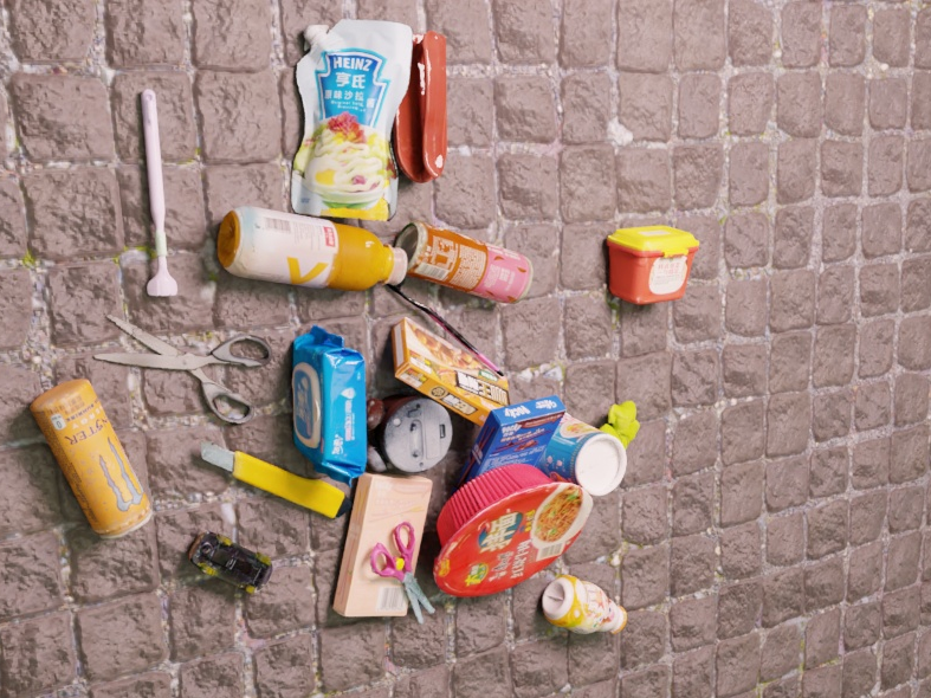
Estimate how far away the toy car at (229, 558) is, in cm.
110.7
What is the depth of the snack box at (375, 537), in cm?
118.7
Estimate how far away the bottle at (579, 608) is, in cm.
132.2
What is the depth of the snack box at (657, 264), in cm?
126.7
